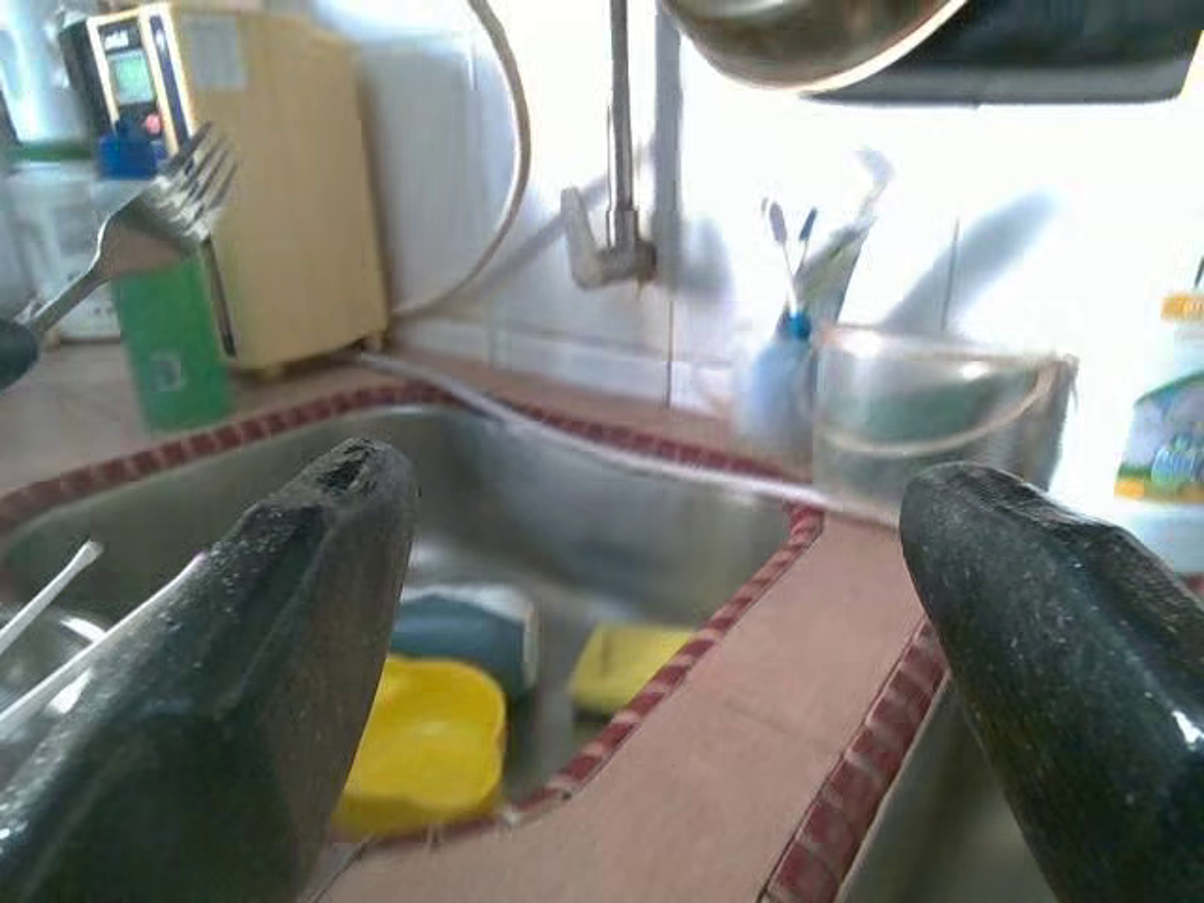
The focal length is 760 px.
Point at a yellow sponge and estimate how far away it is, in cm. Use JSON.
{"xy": [621, 659], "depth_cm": 50.1}
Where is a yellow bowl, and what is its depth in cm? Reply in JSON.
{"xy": [427, 757], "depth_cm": 41.0}
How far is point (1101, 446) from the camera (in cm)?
33.0
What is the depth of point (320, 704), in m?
0.068
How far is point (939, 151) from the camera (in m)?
0.423
